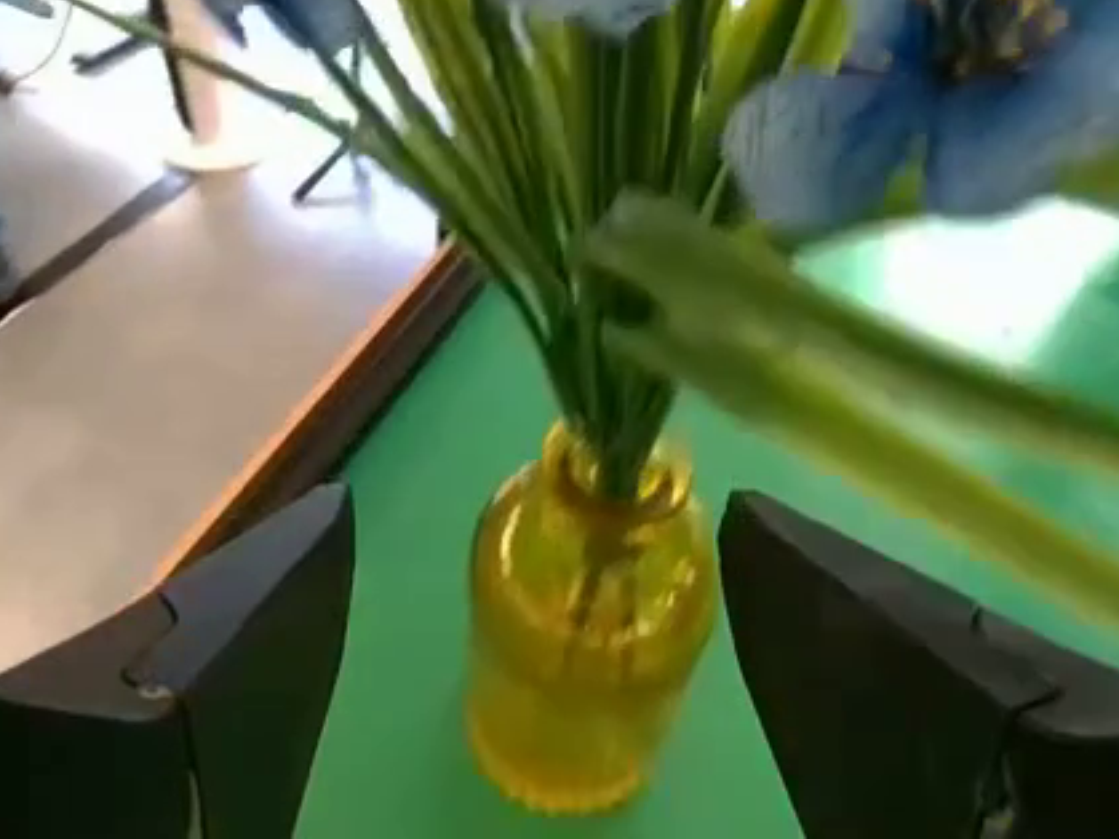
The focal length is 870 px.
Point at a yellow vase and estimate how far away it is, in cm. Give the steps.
Location: (591, 613)
Opposite edges: (470, 596), (701, 653)
Span in pixels = sqrt((701 - 470)^2 + (653 - 596)^2) = 238 px
Physical span ≈ 5.9 cm
Depth = focal length * physical span / span in pixels = 870 * 5.9 / 238 = 21.6 cm
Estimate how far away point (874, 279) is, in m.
0.45
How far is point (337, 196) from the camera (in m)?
2.12
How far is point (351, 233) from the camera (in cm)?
201.4
